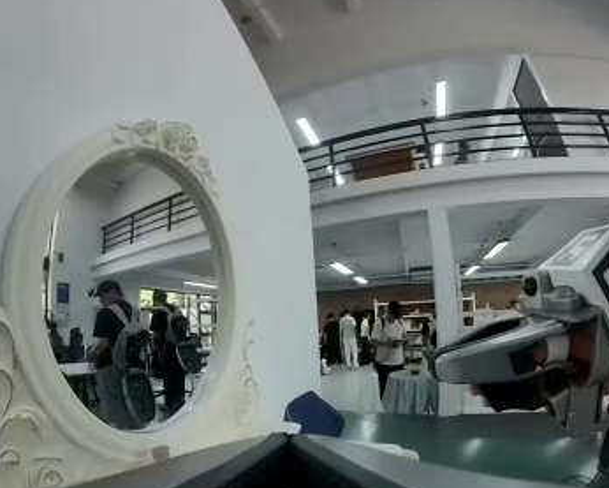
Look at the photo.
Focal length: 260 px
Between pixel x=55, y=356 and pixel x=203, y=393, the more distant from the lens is pixel x=203, y=393.
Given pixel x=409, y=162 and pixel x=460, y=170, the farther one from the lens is pixel x=409, y=162.
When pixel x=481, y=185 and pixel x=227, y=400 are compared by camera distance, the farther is pixel x=481, y=185.
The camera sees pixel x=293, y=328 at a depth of 107.6 cm.
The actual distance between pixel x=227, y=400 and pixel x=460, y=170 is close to 343.5 cm.
